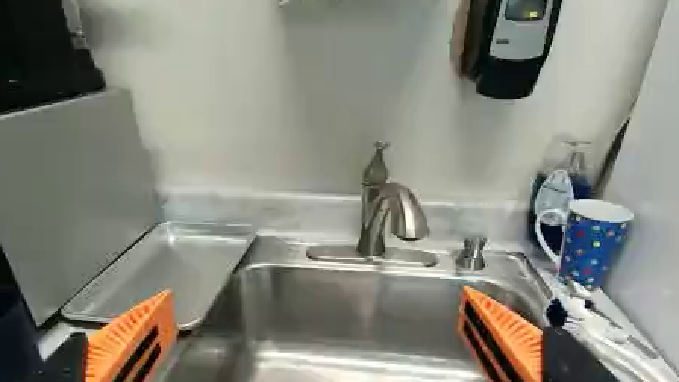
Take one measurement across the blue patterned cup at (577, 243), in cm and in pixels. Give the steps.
Physical size ≈ 13.8 cm
Opposite edges: (565, 283), (591, 198)
Apparent size = √((591 − 565)² + (283 − 198)²) = 89 px
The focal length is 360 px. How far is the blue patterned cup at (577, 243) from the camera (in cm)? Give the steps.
Depth = focal length × physical size ÷ apparent size = 360 × 13.8 ÷ 89 = 55.8 cm
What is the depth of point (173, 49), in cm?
65.9
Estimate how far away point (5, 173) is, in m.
0.414
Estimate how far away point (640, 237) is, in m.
0.514
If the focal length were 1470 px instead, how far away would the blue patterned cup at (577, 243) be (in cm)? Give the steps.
Depth = focal length × physical size ÷ apparent size = 1470 × 13.8 ÷ 89 = 227.9 cm
